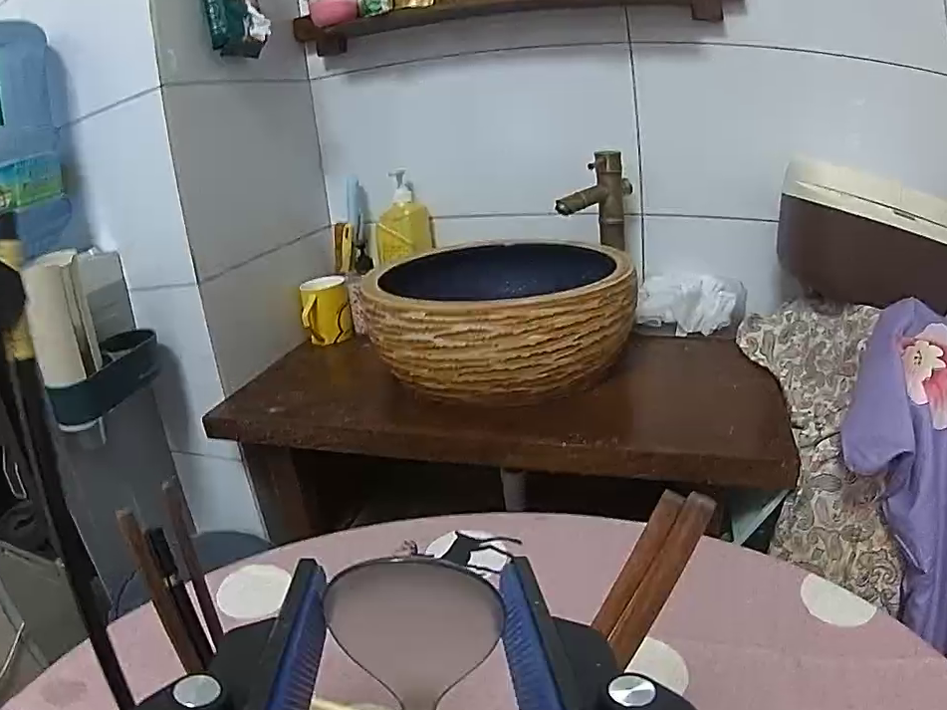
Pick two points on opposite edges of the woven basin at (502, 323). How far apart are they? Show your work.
Physical size: about 34.2 cm
Opposite edges: (366, 323), (632, 323)
Size in pixels = 632 - 366 = 266 px
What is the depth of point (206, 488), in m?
1.041
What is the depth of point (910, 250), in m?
0.586
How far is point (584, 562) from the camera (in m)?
0.492
